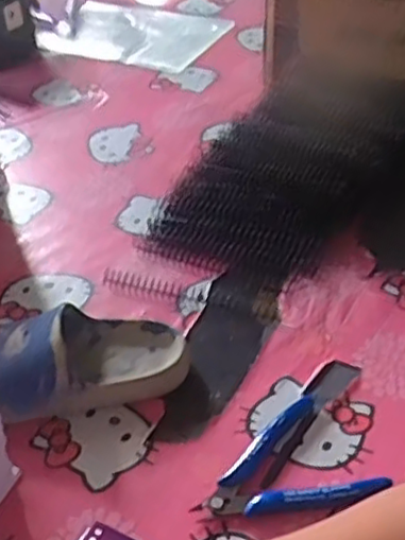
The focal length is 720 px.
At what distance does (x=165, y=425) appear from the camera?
1.672ft

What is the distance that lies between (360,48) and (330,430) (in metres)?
0.495

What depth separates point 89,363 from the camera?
556mm

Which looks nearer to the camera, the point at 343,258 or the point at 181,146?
the point at 343,258

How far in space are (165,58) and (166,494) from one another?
0.718 meters

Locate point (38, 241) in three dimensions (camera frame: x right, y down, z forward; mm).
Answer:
(-157, -26, 690)

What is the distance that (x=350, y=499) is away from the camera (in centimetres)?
44.7

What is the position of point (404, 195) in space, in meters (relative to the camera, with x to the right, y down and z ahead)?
(0.189, -0.067, 0.710)

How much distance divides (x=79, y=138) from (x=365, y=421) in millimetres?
511

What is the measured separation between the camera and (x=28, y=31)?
1.051 metres

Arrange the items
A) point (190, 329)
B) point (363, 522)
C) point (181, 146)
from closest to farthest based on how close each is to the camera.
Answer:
point (363, 522) → point (190, 329) → point (181, 146)

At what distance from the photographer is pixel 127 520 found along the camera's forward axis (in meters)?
0.448

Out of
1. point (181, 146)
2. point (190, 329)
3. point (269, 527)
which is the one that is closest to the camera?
point (269, 527)

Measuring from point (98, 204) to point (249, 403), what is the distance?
1.018 feet

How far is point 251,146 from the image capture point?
0.734 meters

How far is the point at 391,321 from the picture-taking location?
0.585 metres

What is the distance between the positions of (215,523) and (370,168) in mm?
401

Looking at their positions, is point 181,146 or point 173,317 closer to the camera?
point 173,317

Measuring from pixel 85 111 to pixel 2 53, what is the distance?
0.648 feet

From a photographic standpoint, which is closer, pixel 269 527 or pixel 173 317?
pixel 269 527

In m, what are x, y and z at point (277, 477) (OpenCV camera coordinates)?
(0.050, 0.140, 0.474)

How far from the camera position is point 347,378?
54.9 centimetres

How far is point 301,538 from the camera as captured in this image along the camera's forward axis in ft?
1.051
